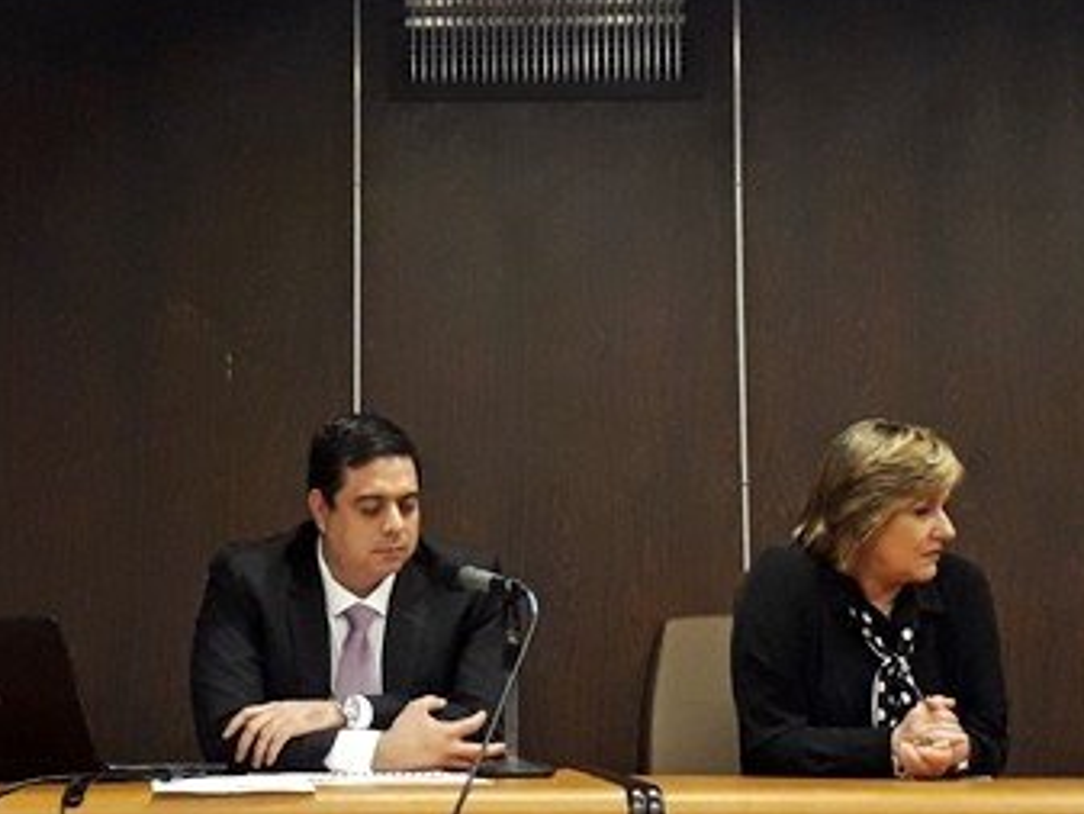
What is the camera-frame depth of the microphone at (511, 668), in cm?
237.1
